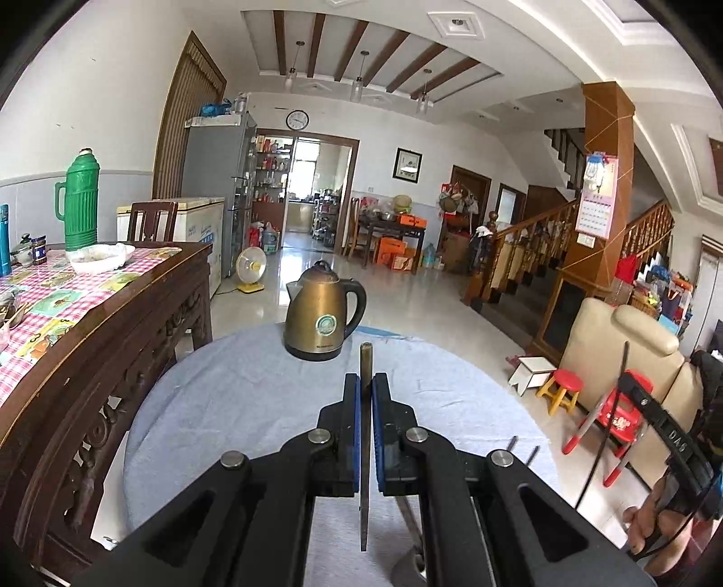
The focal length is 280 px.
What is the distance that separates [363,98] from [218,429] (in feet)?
15.40

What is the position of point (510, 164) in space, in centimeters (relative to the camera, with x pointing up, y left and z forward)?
(306.6, -314.0, 461.2)

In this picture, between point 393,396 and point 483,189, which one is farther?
point 483,189

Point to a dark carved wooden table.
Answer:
(113,325)

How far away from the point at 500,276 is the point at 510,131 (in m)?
3.09

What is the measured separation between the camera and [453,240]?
4.82 meters

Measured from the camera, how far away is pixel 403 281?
12.530ft

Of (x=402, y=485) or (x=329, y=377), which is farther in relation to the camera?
(x=329, y=377)

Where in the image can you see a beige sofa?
[633,352]

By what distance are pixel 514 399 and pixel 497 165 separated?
5616mm

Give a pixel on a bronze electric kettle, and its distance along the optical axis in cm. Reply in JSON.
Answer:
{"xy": [323, 319], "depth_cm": 64.4}

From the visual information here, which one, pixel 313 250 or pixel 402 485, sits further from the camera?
pixel 313 250

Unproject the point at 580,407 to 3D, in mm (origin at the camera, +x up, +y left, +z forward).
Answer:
(-731, -1657, 1507)

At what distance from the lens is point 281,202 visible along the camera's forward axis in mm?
4201

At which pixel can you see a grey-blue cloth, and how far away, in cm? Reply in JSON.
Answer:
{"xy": [235, 398], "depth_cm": 49.5}

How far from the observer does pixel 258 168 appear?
12.864 feet

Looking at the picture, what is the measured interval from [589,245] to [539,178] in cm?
405.5

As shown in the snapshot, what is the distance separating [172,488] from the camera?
0.896 feet

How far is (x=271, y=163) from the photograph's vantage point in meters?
3.94

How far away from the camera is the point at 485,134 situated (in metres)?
4.25

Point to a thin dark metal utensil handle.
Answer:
(365, 361)

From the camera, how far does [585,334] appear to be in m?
1.44
